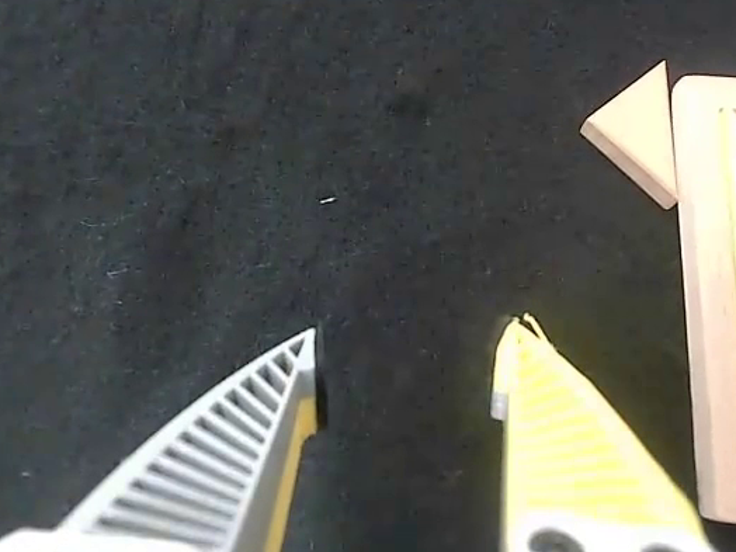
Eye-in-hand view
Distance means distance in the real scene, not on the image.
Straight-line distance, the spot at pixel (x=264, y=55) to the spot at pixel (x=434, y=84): 56 millimetres.
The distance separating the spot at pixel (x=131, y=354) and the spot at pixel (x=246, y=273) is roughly 37 millimetres.
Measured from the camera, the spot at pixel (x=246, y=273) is 180 millimetres away.
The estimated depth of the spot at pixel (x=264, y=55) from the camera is 203 millimetres.
